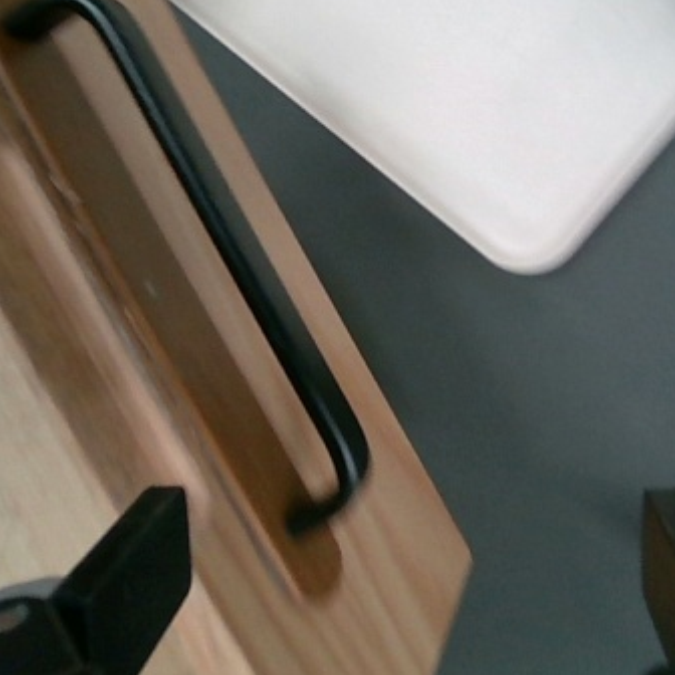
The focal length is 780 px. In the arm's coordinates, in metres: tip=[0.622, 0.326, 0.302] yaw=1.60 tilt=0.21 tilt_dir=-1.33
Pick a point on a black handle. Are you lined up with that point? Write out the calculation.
Black handle: at (51, 7)
Going straight down, the gripper lands at: (550, 234)
Gap right in the image ≈ -0.104 m
Gap up in the image ≈ 0.107 m
Image right, in the arm's axes = (cos(yaw), sin(yaw)) = (cos(1.60), sin(1.60)) = (-0.029, 1.000)
Image up, in the arm's axes = (-sin(yaw), cos(yaw)) = (-1.000, -0.029)
Move = gap right × image right + gap up × image up = -0.104 × (-0.029, 1.000) + 0.107 × (-1.000, -0.029) = (-0.104, -0.107) m
Goal = tip + move = (0.622, 0.326) + (-0.104, -0.107) = (0.518, 0.219) m
Distance to move = √((-0.104)² + (-0.107)²) = 0.149 m
Lined up (within 0.02 m)? 0.149 ≥ 0.02, so no
